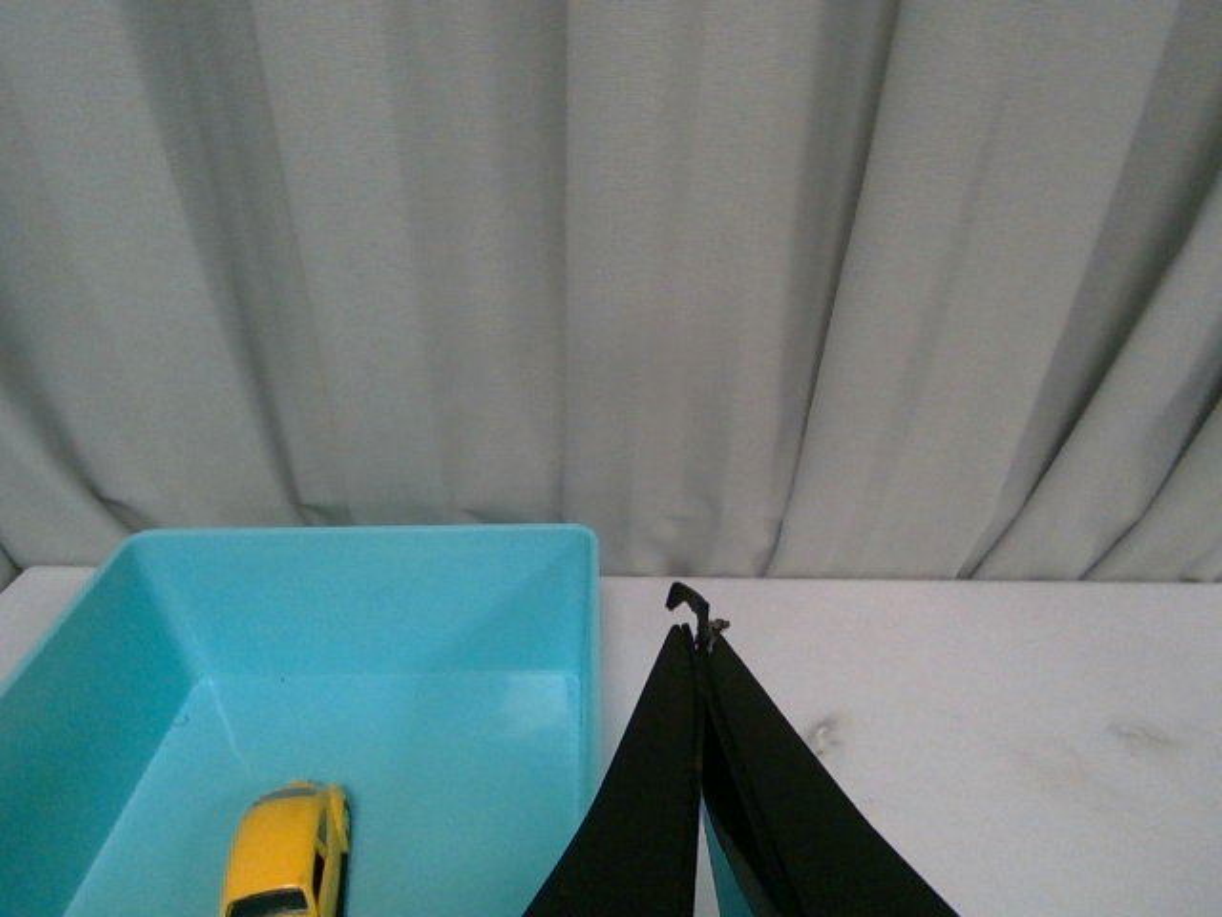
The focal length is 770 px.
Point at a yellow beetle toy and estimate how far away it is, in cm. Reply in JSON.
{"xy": [285, 853], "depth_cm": 30.5}
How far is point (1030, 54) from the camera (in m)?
0.30
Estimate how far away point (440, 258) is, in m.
0.36
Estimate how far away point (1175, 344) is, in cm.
39.4
